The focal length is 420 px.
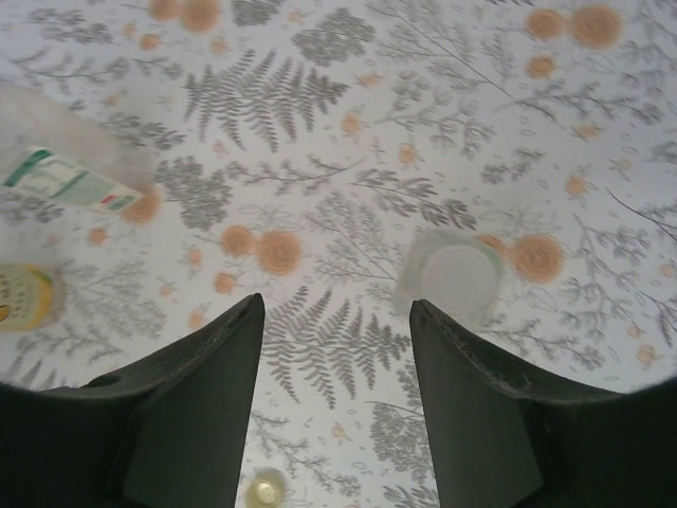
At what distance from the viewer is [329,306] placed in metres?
0.357

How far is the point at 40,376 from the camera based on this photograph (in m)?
0.393

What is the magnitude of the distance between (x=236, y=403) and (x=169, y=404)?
0.045 m

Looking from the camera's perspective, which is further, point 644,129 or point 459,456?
point 644,129

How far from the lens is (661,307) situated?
318mm

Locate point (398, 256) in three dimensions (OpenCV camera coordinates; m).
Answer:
(0.049, 0.004, 0.353)

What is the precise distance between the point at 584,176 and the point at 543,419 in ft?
1.125

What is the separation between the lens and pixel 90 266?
396 millimetres

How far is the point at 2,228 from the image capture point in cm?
41.6

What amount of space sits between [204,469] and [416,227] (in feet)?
0.951

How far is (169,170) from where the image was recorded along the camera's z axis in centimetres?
39.3

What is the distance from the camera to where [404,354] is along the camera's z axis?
0.344m

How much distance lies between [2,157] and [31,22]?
0.878ft

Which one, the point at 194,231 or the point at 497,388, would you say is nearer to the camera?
the point at 497,388

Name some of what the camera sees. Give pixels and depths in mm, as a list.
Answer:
- yellowish cap (266, 489): 350 mm

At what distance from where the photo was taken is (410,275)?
0.350 m

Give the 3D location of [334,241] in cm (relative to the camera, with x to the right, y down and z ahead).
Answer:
(-0.5, -0.9, 36.2)

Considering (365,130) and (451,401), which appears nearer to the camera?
(451,401)
